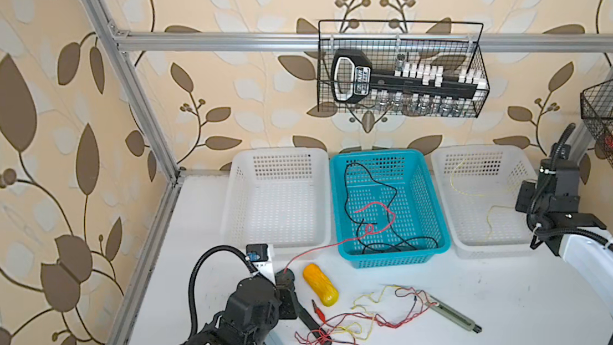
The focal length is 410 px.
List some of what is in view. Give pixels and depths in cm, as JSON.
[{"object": "red item in basket", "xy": [611, 142], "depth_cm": 83.1}]
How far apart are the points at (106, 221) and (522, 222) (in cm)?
103.8
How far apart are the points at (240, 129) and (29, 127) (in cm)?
50.5
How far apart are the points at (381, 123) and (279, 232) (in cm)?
40.9
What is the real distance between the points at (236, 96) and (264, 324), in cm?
66.3
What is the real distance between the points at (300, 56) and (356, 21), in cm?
15.6
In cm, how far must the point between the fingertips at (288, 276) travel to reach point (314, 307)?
16.9
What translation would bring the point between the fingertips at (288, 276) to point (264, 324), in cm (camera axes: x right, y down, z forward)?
-1.3, 4.4, -18.9
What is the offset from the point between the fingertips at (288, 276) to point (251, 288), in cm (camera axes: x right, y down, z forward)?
-2.8, -1.4, -20.5
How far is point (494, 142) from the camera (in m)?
1.181
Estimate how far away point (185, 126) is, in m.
1.137
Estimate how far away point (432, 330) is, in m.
0.916
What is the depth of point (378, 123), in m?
1.124
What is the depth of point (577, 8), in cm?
88.3
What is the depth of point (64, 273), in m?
0.809
